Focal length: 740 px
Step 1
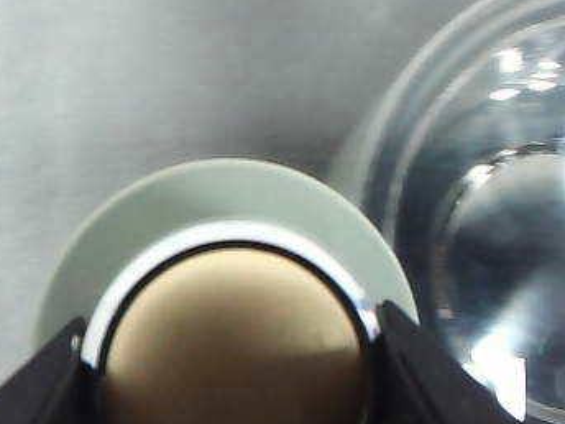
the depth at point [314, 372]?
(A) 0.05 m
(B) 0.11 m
B
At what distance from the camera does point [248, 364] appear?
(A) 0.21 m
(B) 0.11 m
B
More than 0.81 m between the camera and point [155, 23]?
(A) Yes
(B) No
B
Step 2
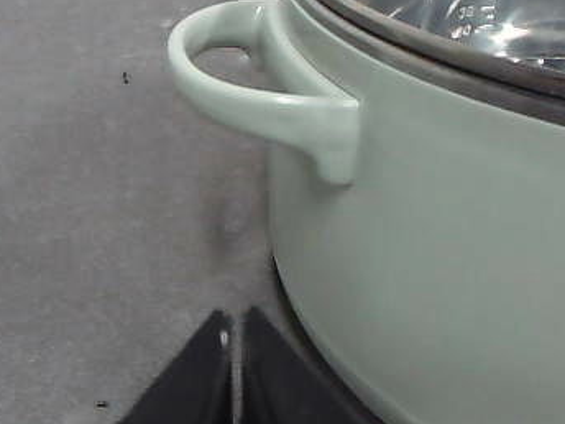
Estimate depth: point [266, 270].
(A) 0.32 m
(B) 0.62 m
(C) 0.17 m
A
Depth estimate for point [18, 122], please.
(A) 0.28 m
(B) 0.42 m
B
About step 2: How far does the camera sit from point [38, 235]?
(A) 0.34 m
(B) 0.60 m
A
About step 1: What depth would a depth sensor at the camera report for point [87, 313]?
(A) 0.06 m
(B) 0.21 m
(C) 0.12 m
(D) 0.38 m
C
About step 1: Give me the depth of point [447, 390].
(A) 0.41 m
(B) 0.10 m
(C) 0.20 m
B
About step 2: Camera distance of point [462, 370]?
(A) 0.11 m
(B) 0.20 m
B
